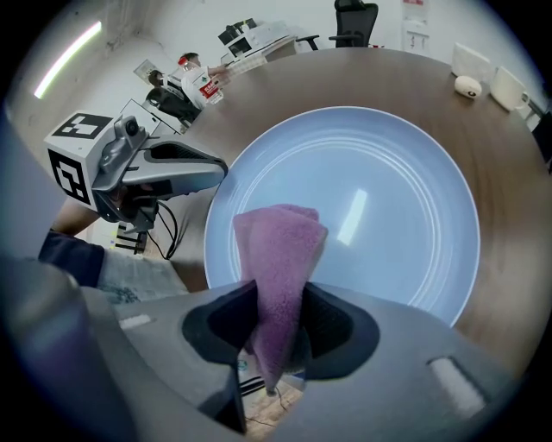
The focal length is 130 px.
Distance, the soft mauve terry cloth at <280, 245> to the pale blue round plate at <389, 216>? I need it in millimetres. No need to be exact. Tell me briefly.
I get 99 millimeters.
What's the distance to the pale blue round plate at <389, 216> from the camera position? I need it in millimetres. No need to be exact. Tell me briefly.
About 96 millimeters.
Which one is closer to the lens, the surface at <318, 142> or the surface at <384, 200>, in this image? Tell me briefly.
Pretty sure it's the surface at <384, 200>.
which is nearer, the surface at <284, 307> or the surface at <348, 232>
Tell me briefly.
Going with the surface at <284, 307>.
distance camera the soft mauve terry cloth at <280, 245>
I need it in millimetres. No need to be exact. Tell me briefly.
Its depth is about 97 millimeters.
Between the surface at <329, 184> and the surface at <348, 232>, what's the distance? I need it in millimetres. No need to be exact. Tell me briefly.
About 52 millimeters.
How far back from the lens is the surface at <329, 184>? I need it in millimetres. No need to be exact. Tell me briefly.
Around 127 millimeters.
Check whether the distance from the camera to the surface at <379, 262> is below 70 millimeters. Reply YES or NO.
NO
